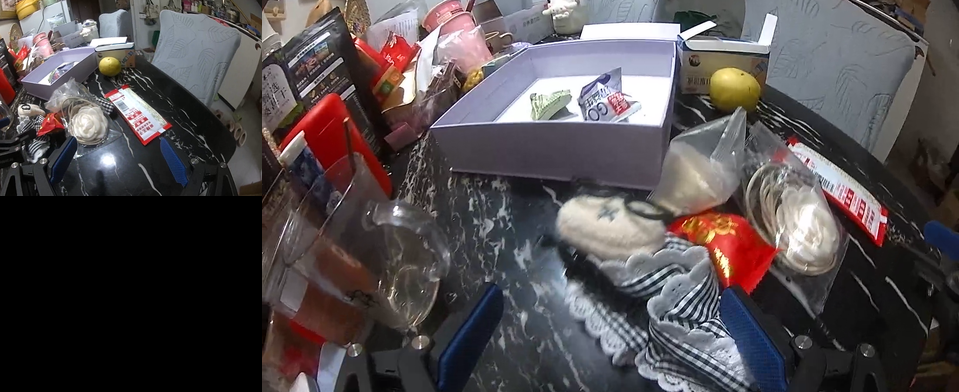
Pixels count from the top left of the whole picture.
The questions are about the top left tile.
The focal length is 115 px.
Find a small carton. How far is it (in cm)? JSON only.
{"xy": [116, 54], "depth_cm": 30.5}
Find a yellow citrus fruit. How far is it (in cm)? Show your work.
Location: (110, 66)
Edge pixels: (110, 56), (110, 77)
Apparent size = 77 - 56 = 21 px
True size: about 5.2 cm
Depth = focal length * true size / apparent size = 115 * 5.2 / 21 = 28.5 cm
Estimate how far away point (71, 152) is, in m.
0.095
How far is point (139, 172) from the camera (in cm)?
13.3
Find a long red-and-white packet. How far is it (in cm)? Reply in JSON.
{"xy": [136, 115], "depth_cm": 19.1}
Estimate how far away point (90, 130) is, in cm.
17.4
